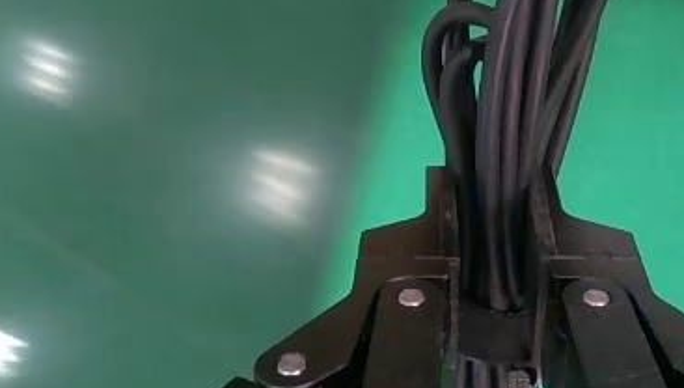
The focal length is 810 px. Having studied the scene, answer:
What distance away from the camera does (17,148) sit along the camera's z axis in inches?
22.67

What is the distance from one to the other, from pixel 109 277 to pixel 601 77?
0.34 meters

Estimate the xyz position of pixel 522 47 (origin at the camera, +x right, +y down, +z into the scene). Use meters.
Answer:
(0.033, -0.027, 0.144)

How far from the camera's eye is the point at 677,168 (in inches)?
13.05

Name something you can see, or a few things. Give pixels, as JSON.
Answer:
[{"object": "data cable", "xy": [524, 94]}]

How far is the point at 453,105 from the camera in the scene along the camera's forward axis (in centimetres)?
15.7

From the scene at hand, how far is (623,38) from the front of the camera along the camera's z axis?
339mm

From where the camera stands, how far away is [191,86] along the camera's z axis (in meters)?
0.48

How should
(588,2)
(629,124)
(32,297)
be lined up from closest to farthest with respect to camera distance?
(588,2)
(629,124)
(32,297)

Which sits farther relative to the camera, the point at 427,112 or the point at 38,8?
the point at 38,8

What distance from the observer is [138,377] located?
0.53 meters

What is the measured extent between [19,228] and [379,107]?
0.986 feet

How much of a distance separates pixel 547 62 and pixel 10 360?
0.55 meters

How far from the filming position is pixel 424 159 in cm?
40.0

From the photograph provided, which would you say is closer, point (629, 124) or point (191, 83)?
point (629, 124)

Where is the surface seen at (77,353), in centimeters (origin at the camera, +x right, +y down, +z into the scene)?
(-17.2, 10.5, 56.4)

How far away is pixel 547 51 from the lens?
0.14 meters

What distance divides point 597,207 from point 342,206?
0.449 ft
